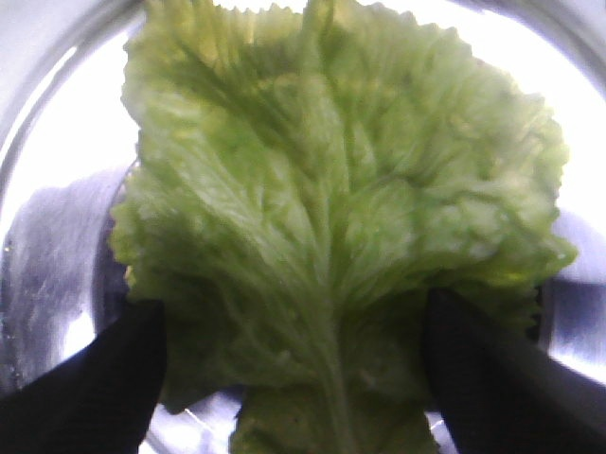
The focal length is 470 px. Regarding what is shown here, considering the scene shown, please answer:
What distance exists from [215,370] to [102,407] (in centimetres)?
3.6

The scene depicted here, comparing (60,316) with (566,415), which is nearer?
(566,415)

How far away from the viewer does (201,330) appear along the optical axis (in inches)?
4.54

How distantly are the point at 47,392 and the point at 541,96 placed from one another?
11.6 cm

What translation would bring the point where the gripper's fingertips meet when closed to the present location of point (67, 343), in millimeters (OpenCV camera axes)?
(-65, 9, 15)

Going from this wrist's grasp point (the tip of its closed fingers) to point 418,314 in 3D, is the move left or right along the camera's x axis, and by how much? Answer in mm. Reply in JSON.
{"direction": "right", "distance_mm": 31}

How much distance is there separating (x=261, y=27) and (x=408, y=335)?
80 millimetres

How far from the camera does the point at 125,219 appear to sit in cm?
11.2

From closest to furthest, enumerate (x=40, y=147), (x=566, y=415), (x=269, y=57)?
(x=566, y=415), (x=269, y=57), (x=40, y=147)

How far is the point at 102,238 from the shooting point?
0.135 metres

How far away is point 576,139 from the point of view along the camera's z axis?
0.120 metres

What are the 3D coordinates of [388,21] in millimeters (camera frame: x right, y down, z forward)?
(21, -41, 104)

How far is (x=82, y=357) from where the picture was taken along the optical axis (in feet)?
0.281

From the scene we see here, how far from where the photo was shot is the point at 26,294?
0.446 feet

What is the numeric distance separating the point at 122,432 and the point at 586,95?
0.134 metres

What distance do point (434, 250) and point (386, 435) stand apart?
0.146ft

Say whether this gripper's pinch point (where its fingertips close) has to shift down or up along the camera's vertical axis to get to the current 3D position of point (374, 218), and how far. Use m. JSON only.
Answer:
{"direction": "up", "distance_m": 0.028}

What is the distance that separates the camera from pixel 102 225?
0.440 feet

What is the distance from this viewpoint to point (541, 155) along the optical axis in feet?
0.349

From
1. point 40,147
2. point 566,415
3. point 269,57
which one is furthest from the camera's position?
point 40,147

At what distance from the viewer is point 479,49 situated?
11.9cm

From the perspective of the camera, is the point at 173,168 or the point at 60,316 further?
the point at 60,316

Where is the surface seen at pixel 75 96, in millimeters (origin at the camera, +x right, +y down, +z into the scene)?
(-60, -31, 130)

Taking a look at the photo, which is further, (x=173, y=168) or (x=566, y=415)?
(x=173, y=168)

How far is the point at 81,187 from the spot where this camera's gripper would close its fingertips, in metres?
0.070

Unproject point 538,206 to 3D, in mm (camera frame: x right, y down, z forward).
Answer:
(56, 0, 106)

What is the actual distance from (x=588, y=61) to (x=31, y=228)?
0.516 ft
